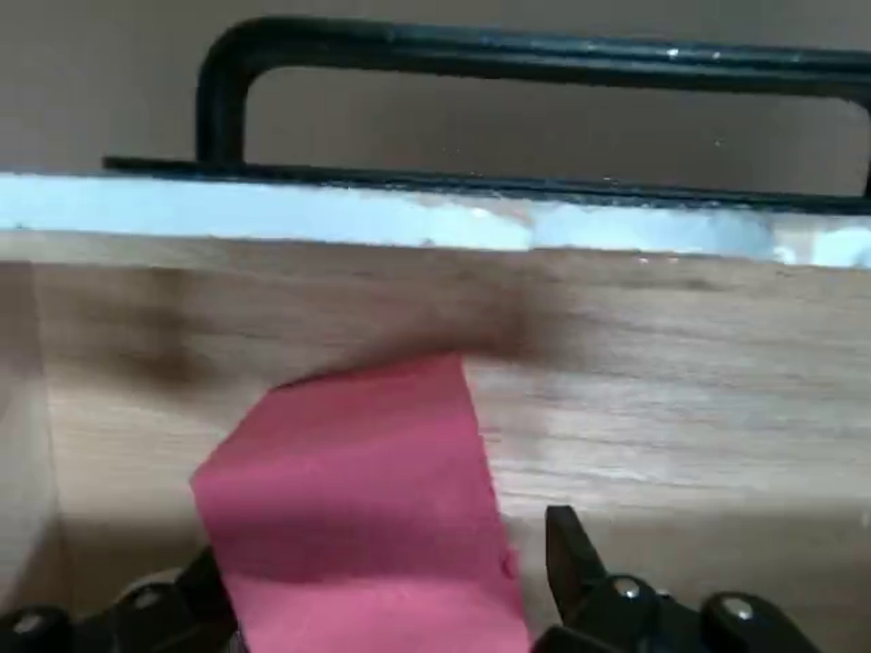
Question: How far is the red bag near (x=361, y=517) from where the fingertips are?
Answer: Roughly 48 mm.

